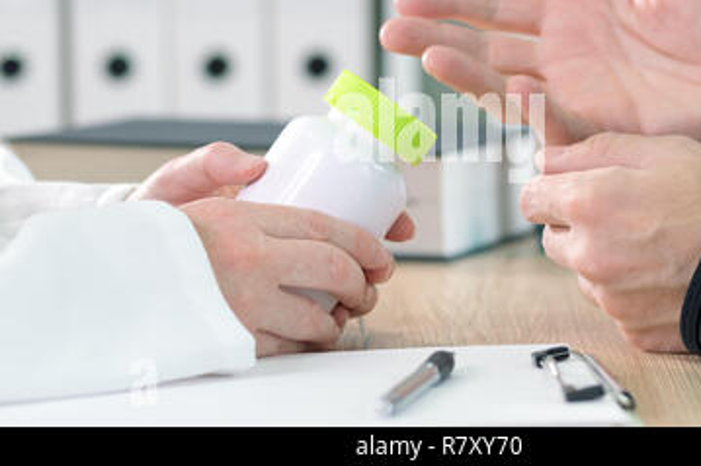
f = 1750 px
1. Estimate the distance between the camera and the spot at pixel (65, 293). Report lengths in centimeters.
70.2 centimeters
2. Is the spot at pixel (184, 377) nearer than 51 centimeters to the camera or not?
No
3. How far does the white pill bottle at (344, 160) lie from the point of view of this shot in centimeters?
75.0 centimeters
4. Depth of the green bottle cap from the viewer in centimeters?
74.3 centimeters
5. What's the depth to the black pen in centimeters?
68.7 centimeters
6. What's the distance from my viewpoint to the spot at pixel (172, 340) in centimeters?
70.5 centimeters
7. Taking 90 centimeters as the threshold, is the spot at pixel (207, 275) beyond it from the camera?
No
